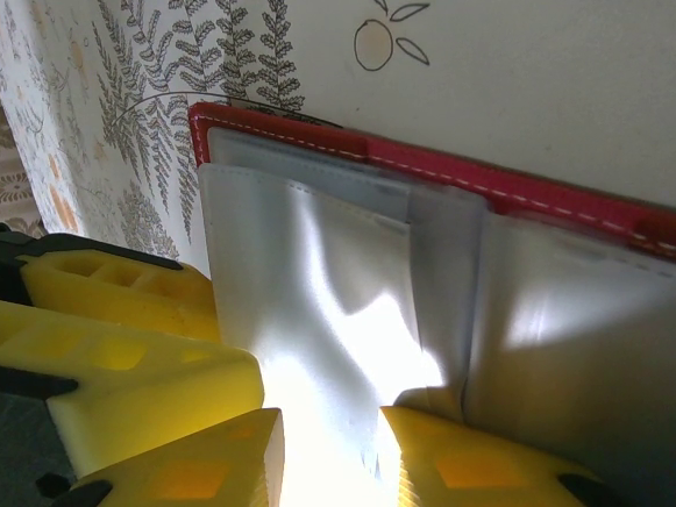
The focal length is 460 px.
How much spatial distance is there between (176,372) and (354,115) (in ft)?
0.19

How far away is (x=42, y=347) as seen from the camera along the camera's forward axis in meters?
0.09

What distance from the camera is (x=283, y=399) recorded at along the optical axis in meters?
0.12

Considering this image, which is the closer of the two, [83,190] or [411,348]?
[411,348]

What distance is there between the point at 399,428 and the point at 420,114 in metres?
0.05

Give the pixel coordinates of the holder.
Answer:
(557,199)

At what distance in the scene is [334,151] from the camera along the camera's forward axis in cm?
8.5

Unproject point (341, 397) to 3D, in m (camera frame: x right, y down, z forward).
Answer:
(0.001, 0.033, 0.104)

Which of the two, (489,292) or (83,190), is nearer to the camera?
(489,292)

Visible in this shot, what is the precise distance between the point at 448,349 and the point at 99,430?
6.1 centimetres

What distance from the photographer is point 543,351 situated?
0.07 m

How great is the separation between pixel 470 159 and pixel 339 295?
3.8cm

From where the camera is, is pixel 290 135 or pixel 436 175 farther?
pixel 290 135

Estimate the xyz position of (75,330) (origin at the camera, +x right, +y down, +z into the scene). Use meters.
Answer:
(-0.053, 0.016, 0.090)

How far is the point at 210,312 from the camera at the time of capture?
11.7 centimetres

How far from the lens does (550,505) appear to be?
2.24 inches

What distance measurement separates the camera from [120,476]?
64mm

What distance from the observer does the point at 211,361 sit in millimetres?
93
